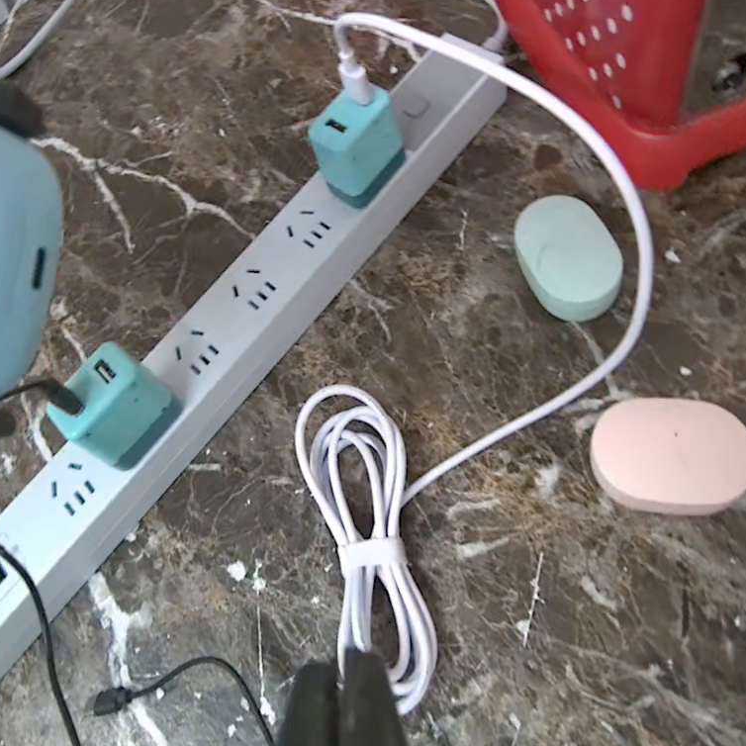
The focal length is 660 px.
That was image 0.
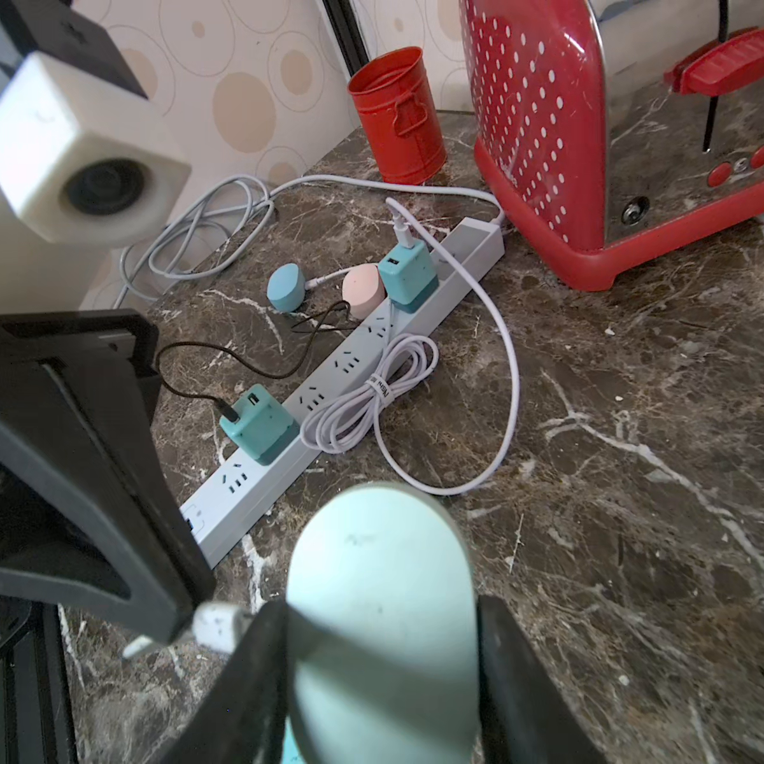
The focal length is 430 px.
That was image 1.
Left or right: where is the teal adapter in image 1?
left
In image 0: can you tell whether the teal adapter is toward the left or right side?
left
